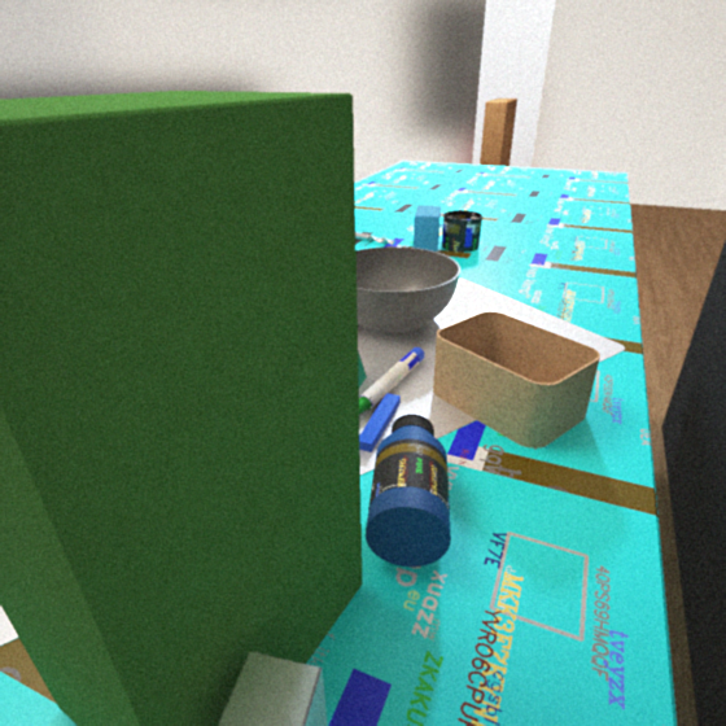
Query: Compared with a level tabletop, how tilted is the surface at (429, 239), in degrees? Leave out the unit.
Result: 90
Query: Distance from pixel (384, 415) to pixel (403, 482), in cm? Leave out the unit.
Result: 12.3
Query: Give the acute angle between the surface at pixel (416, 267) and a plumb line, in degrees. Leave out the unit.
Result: 16
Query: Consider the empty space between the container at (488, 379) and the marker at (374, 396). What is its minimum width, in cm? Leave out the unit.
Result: 2.7
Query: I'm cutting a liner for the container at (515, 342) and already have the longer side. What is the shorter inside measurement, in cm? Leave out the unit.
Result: 7.6
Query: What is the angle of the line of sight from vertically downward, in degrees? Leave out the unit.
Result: 60
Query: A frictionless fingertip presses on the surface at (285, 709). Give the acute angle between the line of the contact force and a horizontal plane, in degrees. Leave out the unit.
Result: 90
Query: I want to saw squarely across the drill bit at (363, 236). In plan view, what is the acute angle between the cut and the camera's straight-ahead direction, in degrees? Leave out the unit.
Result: 36
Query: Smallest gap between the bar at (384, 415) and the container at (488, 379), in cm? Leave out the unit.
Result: 3.3
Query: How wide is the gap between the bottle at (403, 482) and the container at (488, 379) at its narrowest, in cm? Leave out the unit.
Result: 6.0
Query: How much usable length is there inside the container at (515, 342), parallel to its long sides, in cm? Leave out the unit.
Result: 10.8
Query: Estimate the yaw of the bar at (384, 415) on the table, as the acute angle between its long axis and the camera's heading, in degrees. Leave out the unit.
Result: 22
